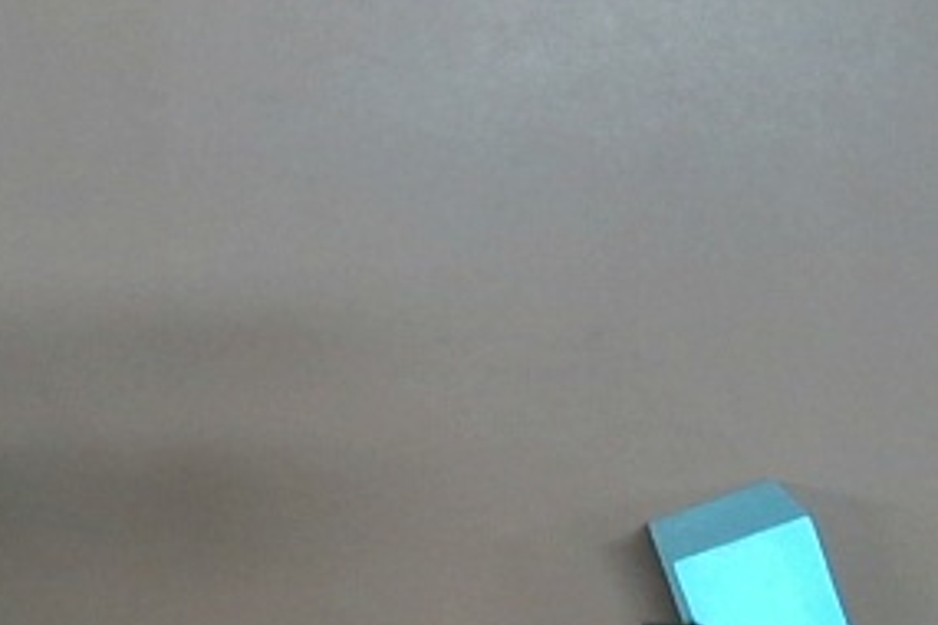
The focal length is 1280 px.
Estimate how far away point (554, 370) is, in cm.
59.0
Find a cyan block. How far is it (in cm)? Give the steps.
Pixel: (745, 560)
Endpoints: (680, 608), (823, 558)
Size in pixels = sqrt((823 - 680)^2 + (608 - 558)^2) = 151 px
True size: about 6.3 cm
Depth = focal length * true size / size in pixels = 1280 * 6.3 / 151 = 53.4 cm
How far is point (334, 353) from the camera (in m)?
0.594
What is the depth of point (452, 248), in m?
0.590
